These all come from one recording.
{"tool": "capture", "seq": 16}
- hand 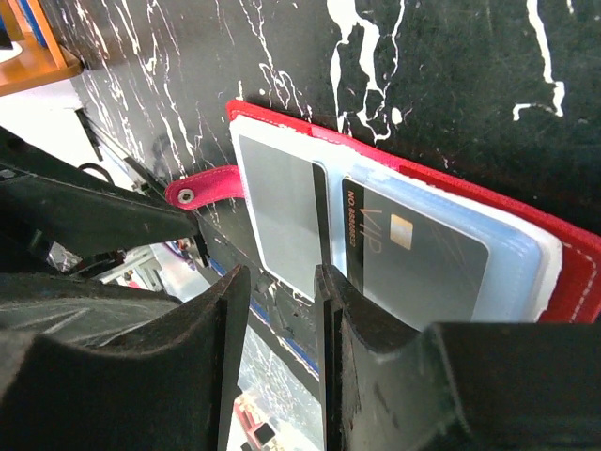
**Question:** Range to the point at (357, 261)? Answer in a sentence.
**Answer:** It's about 14.4 cm away.

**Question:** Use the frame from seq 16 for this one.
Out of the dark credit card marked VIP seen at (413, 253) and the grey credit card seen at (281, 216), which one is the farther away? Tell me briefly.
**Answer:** Looks like the grey credit card.

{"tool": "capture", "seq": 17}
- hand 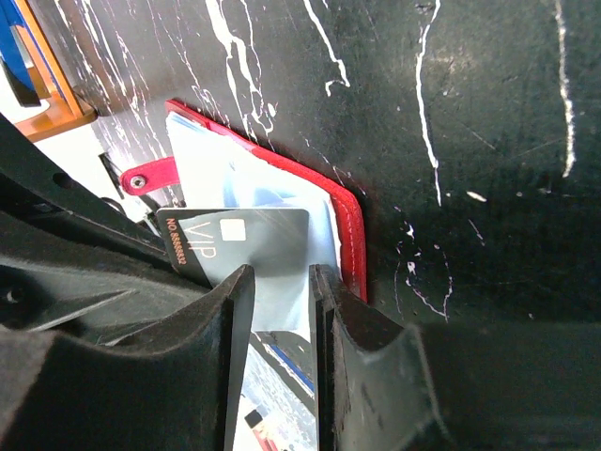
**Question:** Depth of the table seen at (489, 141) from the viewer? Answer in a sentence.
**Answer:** I'd say 7.3 cm.

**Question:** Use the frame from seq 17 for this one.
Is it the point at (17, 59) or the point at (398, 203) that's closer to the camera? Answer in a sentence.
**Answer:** The point at (398, 203) is nearer.

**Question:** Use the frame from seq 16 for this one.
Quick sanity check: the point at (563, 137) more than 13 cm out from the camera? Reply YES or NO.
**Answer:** NO

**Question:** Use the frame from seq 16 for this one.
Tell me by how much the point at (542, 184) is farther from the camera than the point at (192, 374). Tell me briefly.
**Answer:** Close to 2.1 cm.

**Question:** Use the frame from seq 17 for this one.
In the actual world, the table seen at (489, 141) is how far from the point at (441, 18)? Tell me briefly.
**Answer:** 2.5 cm

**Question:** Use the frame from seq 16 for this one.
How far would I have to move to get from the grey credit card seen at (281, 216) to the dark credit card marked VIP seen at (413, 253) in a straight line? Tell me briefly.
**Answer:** Roughly 7.5 cm in a straight line.

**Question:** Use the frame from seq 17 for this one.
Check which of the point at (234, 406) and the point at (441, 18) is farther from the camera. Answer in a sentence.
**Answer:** That would be the point at (234, 406).

